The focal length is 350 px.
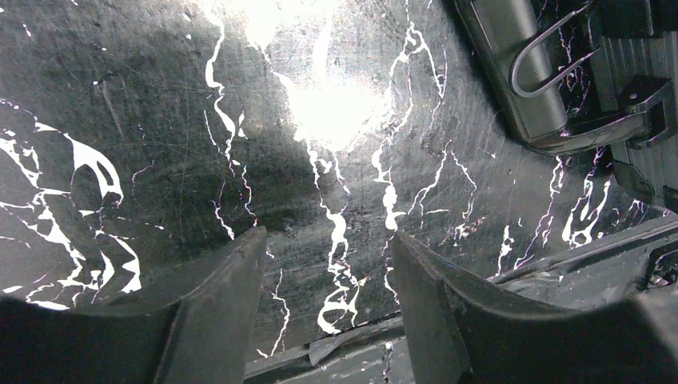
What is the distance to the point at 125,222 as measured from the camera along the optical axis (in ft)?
0.493

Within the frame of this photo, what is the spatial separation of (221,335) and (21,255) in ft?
0.366

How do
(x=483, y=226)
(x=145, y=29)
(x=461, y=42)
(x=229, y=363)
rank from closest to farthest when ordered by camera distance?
1. (x=229, y=363)
2. (x=145, y=29)
3. (x=461, y=42)
4. (x=483, y=226)

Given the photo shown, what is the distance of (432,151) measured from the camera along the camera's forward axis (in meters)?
0.194

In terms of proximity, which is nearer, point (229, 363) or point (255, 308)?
point (229, 363)

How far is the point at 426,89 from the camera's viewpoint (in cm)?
17.7

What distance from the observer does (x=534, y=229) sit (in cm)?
25.8

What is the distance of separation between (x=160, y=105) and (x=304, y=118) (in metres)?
0.060

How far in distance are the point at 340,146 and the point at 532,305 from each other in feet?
0.388

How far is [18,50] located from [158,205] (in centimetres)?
7.1

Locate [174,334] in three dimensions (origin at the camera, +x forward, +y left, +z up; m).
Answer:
(0.064, 0.030, -0.026)

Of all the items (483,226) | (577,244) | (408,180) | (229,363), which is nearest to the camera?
(229,363)

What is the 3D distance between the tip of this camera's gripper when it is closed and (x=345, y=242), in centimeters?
5.1

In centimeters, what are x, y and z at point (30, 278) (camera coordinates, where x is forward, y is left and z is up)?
(14.5, 12.9, -3.5)

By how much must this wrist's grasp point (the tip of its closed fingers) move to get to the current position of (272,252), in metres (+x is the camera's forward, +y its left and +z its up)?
(0.034, 0.030, -0.013)

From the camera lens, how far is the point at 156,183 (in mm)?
148

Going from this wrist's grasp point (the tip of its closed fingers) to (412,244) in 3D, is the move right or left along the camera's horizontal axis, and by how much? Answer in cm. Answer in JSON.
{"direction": "right", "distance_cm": 3.0}

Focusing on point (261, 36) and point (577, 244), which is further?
point (577, 244)

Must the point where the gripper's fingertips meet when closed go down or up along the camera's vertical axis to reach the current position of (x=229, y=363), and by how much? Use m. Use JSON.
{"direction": "down", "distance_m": 0.030}

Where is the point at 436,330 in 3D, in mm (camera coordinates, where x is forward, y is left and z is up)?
(85, -26, -33)

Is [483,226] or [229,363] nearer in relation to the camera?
[229,363]

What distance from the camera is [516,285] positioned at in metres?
0.279

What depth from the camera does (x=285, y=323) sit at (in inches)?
8.14

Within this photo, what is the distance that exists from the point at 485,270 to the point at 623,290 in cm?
21.8

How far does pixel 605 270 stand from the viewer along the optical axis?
0.327 metres

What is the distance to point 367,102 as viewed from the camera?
6.63 inches

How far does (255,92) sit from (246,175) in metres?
0.038
